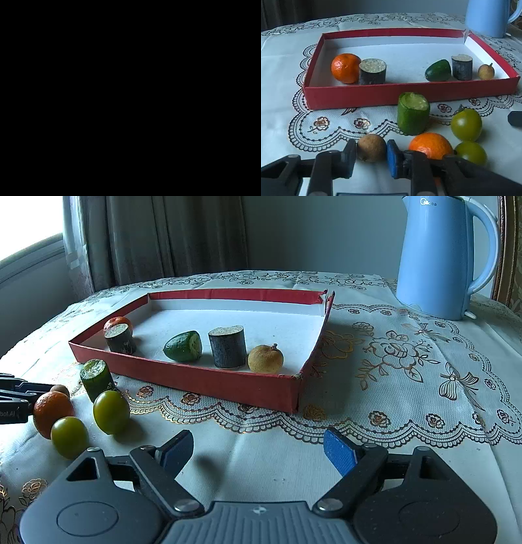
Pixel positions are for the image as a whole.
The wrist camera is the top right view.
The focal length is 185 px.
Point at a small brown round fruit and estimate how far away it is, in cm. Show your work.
Pixel: (371, 148)
Edge pixels: (371, 133), (371, 162)
Size in the image = 162 - 133 = 29 px
Actual size ≈ 2.5 cm
Distance from the camera = focal length · actual size / size in the image = 185 · 2.5 / 29 = 15.9 cm
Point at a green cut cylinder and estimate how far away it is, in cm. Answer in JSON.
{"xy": [413, 114], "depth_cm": 17.0}
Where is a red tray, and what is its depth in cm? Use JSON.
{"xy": [385, 95], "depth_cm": 20.3}
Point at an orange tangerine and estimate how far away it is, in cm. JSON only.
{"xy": [429, 146], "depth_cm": 13.1}
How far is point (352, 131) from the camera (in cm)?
18.8
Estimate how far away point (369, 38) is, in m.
0.34
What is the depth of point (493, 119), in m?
0.20
